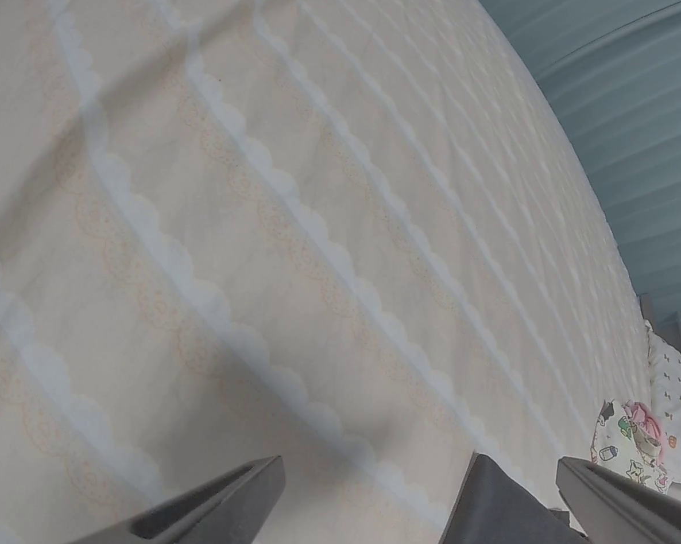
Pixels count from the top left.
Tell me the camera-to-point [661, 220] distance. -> 87.6cm
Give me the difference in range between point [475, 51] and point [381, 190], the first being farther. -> 27.6cm
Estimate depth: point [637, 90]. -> 73.9cm
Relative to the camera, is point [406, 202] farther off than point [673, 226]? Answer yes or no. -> No
